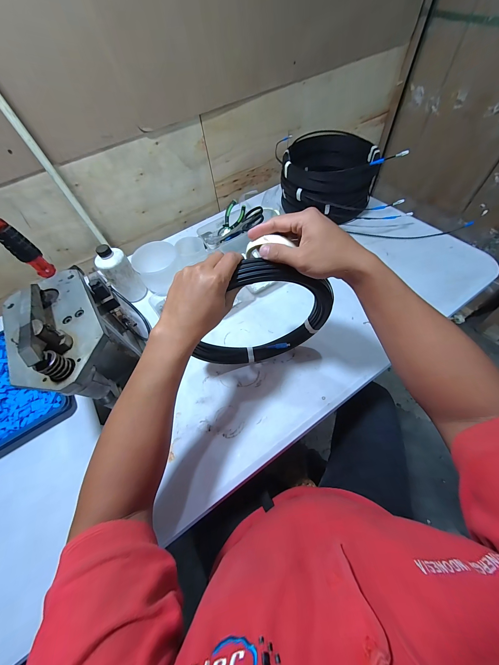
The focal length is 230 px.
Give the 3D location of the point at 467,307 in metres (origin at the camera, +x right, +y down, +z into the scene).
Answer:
(1.168, -0.134, 1.255)

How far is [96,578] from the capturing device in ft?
0.669

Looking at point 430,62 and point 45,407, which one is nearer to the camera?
point 45,407

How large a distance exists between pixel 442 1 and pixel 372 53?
0.242 metres

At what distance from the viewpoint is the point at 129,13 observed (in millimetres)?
505

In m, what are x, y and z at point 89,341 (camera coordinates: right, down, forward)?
(-0.239, 0.013, 0.350)

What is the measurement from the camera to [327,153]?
78.8 centimetres

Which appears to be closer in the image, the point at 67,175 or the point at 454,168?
the point at 67,175

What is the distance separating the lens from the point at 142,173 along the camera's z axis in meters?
0.749

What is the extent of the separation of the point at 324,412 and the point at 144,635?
376 mm

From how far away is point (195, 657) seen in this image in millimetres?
169

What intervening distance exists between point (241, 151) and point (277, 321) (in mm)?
727

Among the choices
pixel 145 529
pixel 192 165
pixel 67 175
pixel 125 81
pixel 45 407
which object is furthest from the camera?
pixel 192 165

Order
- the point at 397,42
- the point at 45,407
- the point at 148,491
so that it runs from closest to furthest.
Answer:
the point at 148,491 → the point at 45,407 → the point at 397,42

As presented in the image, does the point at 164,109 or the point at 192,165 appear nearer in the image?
the point at 164,109

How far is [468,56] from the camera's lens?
835 millimetres

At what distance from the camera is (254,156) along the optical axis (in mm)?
926

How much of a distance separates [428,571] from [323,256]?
0.301 m

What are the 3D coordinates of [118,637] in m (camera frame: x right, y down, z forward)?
(-0.099, 0.230, 0.176)

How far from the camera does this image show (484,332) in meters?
1.243

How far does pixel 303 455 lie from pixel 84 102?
1.331m

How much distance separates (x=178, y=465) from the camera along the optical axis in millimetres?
443

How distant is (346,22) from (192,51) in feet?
1.829
